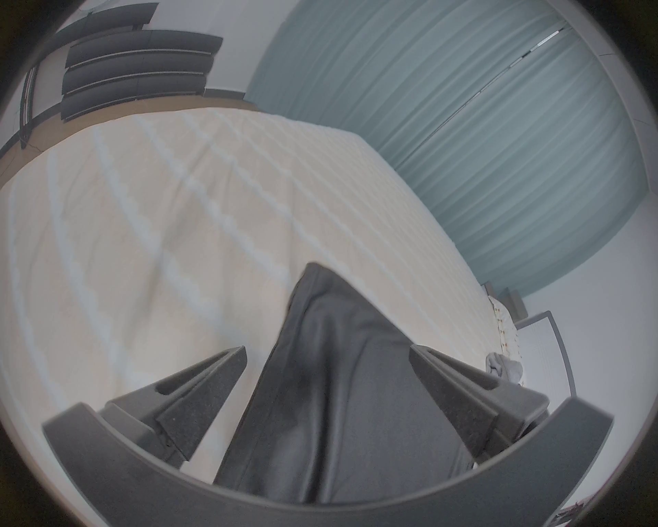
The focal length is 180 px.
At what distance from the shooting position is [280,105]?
1.24m

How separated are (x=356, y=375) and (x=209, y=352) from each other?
0.14 m

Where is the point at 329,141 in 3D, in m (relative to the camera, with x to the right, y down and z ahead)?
(0.004, -0.406, 0.523)

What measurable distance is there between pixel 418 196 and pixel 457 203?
11.79 inches

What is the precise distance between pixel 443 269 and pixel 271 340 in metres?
0.59

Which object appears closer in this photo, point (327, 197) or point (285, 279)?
point (285, 279)

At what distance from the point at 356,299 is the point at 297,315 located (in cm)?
8.6

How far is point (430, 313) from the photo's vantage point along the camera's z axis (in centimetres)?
33.6

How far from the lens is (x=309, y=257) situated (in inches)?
8.43

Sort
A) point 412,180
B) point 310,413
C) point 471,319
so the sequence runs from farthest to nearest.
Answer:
point 412,180 > point 471,319 > point 310,413

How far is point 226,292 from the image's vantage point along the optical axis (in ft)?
0.45

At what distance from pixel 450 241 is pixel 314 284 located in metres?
1.10

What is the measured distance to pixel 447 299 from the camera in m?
0.43

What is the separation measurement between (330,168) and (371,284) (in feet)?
0.96

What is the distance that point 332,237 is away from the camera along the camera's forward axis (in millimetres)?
261

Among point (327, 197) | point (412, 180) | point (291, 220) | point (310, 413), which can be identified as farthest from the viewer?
point (412, 180)

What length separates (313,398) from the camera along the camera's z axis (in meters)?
0.13

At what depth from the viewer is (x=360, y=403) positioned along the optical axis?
15.0cm

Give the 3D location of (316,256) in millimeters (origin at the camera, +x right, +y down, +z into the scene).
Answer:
(-15, -8, 222)

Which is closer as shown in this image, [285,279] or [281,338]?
[281,338]

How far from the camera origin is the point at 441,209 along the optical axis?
3.855 feet

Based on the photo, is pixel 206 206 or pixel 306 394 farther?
pixel 206 206

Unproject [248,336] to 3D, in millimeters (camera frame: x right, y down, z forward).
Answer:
(-66, 60, 132)
